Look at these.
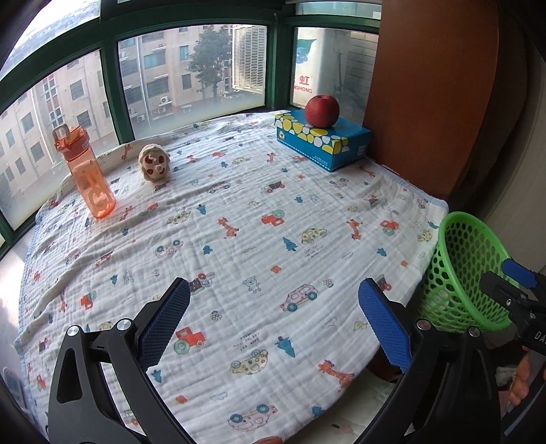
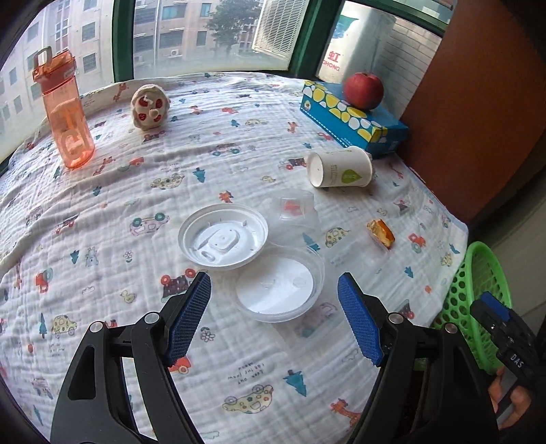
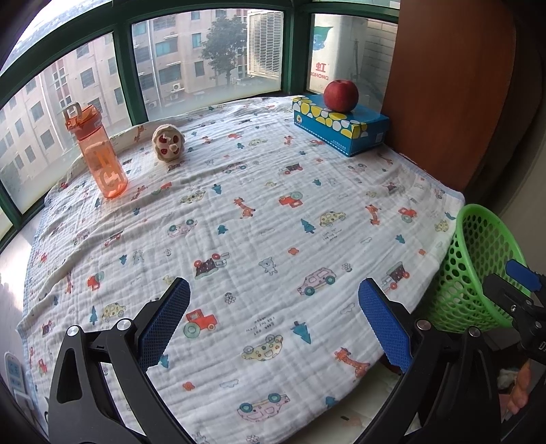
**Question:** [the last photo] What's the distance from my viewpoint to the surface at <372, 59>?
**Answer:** The surface at <372, 59> sits about 33.6 in away.

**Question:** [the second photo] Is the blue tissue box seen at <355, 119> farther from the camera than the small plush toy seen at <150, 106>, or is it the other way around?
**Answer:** The blue tissue box is the more distant one.

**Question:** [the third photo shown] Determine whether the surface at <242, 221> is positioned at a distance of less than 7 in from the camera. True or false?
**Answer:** False.

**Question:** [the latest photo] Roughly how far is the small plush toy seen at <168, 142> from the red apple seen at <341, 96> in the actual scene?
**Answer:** Close to 15.9 in.

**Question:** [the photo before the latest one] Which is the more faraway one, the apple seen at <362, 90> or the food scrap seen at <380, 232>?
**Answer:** It's the apple.

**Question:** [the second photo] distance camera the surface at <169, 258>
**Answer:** It's 8.2 in away.

